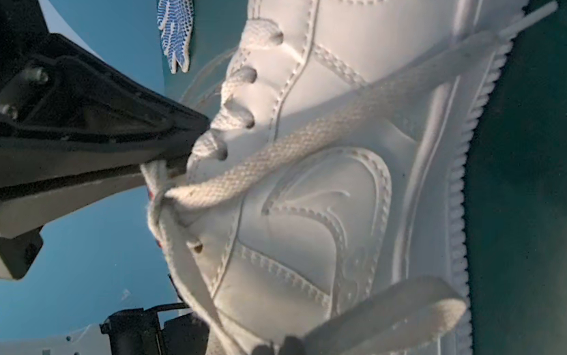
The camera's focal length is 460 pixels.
The real-world distance between point (394, 196) and point (318, 253) is approximately one inch.
The segment joining point (499, 9) and point (138, 348) has a length of twenty inches.
The z-distance from the camera to point (318, 253) is six inches.
From the camera's viewpoint, the closer of point (138, 348) and point (372, 117) is point (372, 117).
The range from the camera to point (499, 9) is five inches.
Point (394, 196) sits six inches from the camera.
The photo places point (247, 181) at a depth of five inches.
From the lens, point (108, 88) is about six inches away.
